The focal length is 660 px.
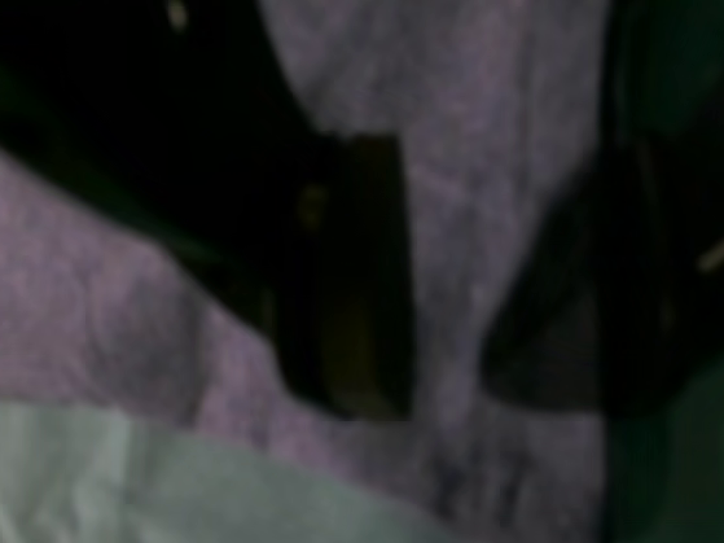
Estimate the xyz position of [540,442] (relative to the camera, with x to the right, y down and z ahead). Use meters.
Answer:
(0.032, 0.032, 0.118)

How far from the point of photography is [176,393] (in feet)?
0.620

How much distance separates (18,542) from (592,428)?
17.9 cm

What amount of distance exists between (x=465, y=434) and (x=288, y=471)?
0.169 feet

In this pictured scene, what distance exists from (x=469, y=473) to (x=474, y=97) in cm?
7.8

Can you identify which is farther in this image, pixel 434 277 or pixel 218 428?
pixel 218 428

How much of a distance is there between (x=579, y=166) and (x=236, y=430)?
0.107 m

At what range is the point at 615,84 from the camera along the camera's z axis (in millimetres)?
119

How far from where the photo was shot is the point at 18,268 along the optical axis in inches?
9.60

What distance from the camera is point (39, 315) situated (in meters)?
0.233

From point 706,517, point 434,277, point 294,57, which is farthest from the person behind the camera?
point 294,57

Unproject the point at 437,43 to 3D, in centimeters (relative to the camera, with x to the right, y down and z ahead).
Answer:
(1.6, -5.0, 14.8)

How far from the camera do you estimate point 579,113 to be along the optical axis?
0.121 m

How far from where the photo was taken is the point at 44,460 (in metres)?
0.219

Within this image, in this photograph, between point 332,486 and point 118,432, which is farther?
point 118,432

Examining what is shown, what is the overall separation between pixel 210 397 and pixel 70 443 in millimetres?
55

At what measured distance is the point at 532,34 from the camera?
0.131 metres

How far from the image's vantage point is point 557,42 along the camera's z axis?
0.126 metres

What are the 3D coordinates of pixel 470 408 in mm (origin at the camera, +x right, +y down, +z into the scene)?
(20, 28, 128)

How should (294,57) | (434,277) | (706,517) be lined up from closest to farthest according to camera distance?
1. (706,517)
2. (434,277)
3. (294,57)

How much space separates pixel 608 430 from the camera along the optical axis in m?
0.112

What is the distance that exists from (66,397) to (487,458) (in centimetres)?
14.0

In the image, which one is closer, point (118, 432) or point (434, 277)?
point (434, 277)
